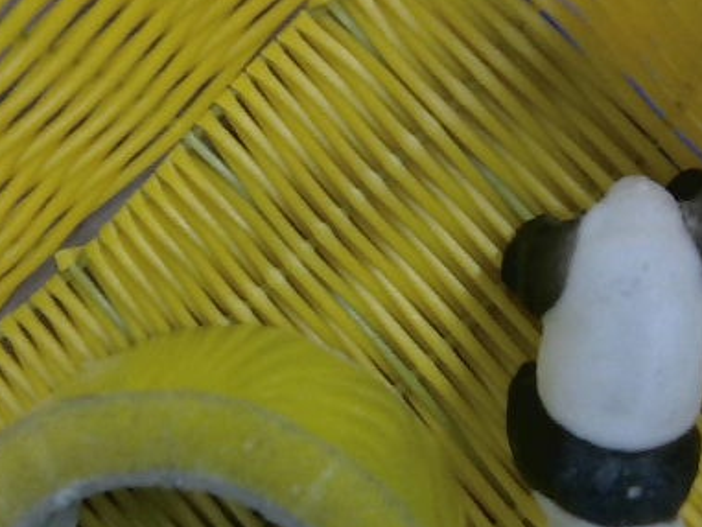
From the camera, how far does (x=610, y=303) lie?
0.474ft

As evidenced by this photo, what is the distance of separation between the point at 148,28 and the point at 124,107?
0.02 metres

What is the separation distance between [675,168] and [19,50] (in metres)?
0.13

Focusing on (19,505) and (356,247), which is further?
(356,247)

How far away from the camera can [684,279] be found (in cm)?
14.6

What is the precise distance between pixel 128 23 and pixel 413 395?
10.0 cm

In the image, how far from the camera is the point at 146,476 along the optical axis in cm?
14.5

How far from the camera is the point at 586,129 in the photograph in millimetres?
180

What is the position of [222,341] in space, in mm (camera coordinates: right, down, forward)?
(-28, 17, 182)

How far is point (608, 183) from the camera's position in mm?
181

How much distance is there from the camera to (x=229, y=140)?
19.0 cm

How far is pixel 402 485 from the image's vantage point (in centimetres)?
15.8

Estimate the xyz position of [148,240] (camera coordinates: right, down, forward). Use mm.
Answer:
(-47, -5, 195)

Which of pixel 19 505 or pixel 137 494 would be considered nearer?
pixel 19 505

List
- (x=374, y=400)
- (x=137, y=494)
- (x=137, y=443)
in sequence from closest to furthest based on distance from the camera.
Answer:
(x=137, y=443) < (x=374, y=400) < (x=137, y=494)

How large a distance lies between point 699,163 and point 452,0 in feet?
0.20

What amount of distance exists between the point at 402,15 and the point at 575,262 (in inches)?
2.71

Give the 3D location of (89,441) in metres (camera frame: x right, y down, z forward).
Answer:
(-0.045, 0.030, 0.146)

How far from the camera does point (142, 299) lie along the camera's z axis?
196 millimetres

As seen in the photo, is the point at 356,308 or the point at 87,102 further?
the point at 356,308

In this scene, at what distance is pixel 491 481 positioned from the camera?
193mm

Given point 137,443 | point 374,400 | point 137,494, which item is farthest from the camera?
point 137,494

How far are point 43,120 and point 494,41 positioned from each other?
0.09 m
